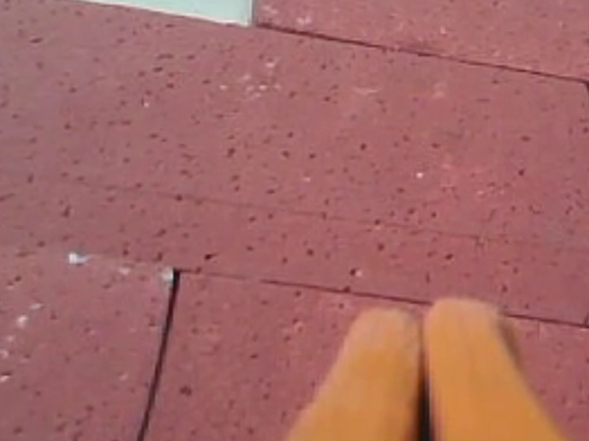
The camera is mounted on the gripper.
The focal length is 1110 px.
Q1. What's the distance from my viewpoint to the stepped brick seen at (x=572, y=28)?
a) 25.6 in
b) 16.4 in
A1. b) 16.4 in

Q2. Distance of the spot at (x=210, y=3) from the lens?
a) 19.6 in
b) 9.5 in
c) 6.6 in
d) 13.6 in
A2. a) 19.6 in

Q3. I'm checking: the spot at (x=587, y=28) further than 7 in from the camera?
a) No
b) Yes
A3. b) Yes

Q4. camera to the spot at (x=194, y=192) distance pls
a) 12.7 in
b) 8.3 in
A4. a) 12.7 in

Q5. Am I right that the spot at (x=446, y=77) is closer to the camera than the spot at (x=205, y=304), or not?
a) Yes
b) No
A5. b) No

